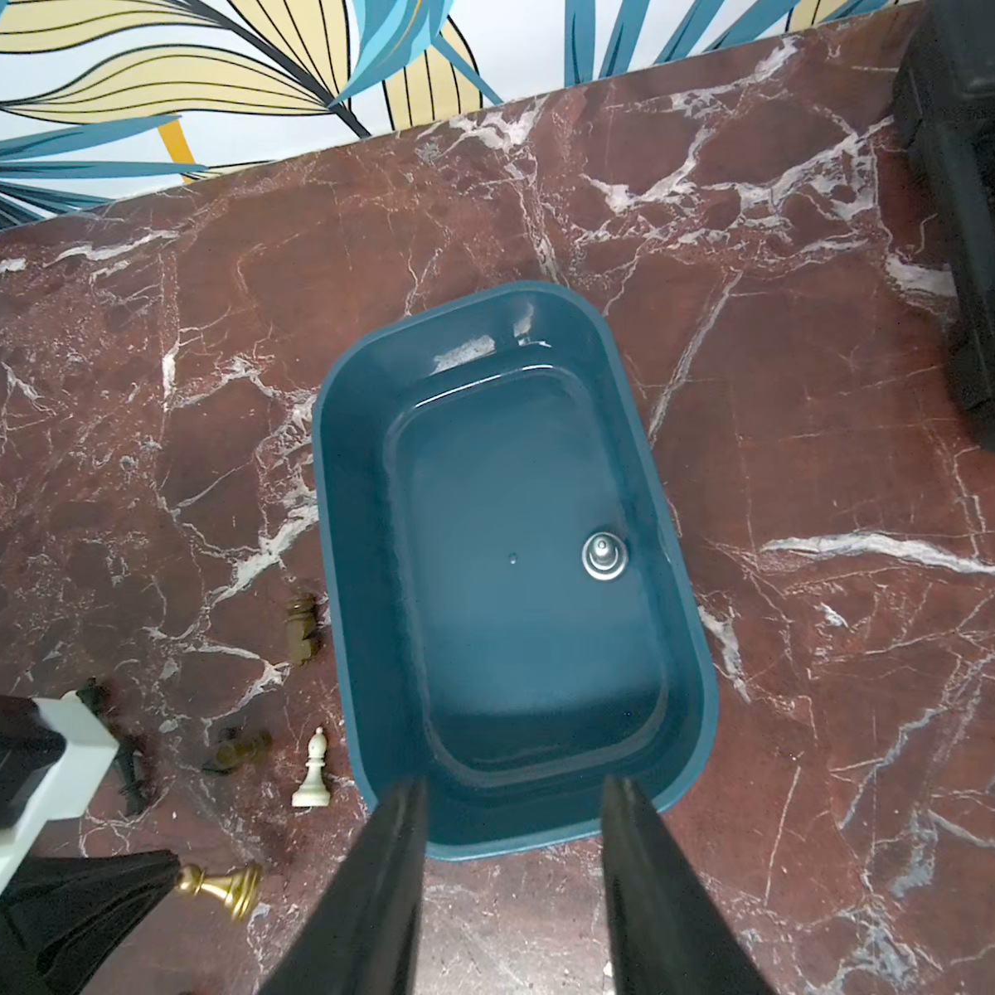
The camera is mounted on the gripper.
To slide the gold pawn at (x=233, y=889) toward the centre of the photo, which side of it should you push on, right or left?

left

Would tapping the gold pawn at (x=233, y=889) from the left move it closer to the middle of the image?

yes

